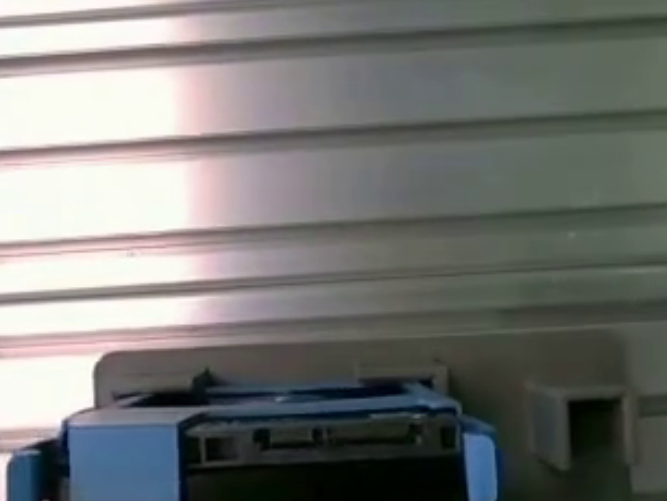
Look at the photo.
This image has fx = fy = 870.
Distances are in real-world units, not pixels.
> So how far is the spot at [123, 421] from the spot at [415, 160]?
about 7.7 in
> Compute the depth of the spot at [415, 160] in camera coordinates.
about 14.3 in
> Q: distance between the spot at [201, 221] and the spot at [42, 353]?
about 3.4 in
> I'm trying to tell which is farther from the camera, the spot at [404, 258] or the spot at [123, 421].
the spot at [404, 258]
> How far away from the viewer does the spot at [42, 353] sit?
about 14.1 in
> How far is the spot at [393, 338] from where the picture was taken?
about 13.9 in
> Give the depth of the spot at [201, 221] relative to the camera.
about 14.2 in
